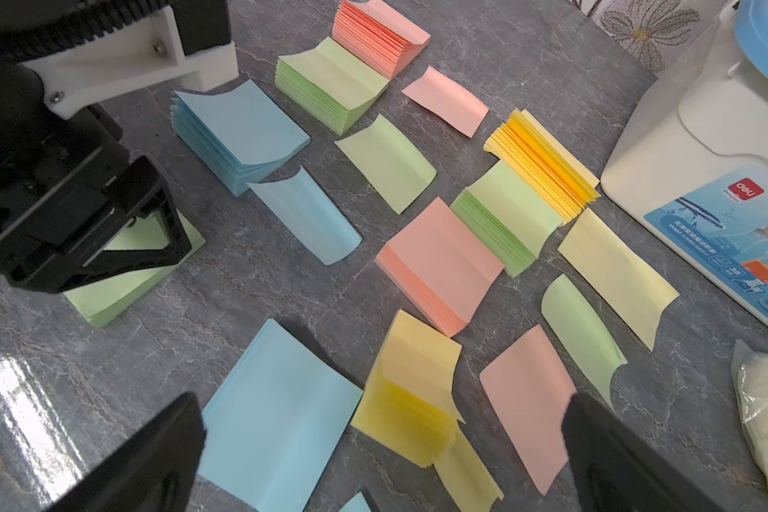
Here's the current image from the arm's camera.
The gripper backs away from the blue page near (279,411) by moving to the right.
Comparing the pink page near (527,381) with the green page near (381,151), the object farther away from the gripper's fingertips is the green page.
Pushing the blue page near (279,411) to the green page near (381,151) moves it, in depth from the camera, farther
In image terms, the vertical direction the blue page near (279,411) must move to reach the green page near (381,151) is up.
